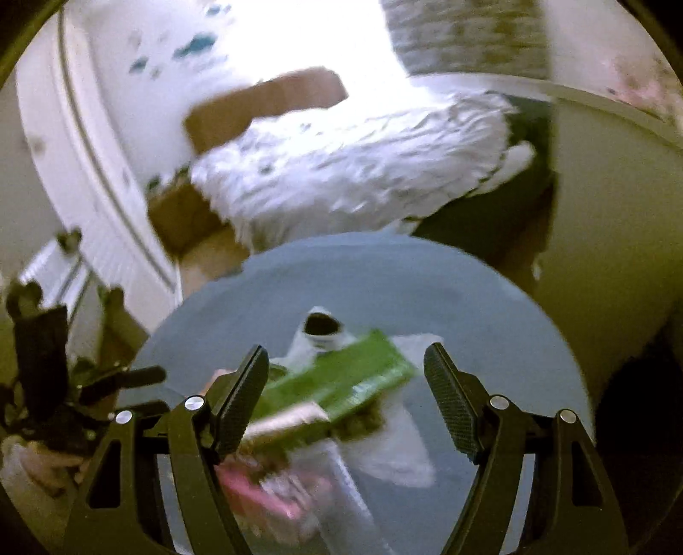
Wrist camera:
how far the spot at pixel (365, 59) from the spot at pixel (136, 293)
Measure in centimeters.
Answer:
Best guess: 251.0cm.
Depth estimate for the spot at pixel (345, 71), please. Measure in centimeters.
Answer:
I'd estimate 205.4cm.
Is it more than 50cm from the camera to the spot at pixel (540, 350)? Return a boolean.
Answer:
false
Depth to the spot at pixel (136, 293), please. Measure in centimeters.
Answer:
Estimated at 91.3cm.
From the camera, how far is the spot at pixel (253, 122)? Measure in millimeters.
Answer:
It's 1833mm away.
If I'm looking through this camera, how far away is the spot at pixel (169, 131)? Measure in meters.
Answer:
The camera is 1.631m from the spot at pixel (169, 131).
